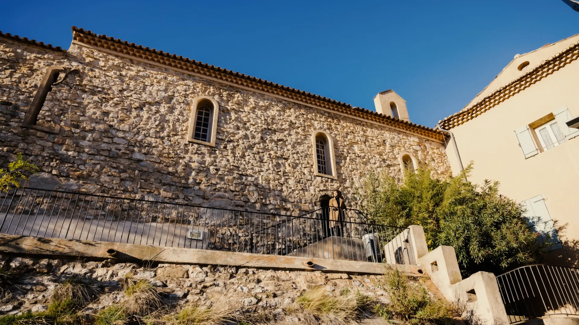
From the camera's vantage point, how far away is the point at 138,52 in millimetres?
12812

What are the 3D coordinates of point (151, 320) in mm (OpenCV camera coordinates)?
(-2058, 2369, 6078)

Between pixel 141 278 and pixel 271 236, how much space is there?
4747mm

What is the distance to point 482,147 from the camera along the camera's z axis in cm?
1503

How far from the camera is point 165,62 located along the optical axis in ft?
43.1

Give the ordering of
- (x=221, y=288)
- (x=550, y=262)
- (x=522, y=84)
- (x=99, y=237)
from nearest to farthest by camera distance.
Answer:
(x=221, y=288) < (x=99, y=237) < (x=550, y=262) < (x=522, y=84)

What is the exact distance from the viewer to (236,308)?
265 inches

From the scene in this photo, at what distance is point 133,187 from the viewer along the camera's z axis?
10.6m

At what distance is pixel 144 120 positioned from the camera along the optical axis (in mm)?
11820

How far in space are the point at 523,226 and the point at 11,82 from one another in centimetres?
1412

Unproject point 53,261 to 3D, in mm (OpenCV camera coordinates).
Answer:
(-3936, 1649, 6805)

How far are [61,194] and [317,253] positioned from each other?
6.29 m

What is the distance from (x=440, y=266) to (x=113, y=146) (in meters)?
8.72

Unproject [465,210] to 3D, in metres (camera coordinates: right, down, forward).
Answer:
(4.65, 1.26, 10.77)

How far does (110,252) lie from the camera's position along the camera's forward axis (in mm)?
7094

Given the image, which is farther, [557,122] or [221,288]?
[557,122]

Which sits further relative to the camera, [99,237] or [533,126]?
[533,126]

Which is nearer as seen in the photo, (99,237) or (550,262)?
(99,237)

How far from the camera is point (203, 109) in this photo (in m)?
13.3

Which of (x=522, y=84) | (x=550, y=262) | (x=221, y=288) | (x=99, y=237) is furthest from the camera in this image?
(x=522, y=84)

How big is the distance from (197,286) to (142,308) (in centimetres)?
113

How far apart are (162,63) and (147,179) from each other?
14.1 feet

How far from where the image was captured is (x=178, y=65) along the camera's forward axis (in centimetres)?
1325
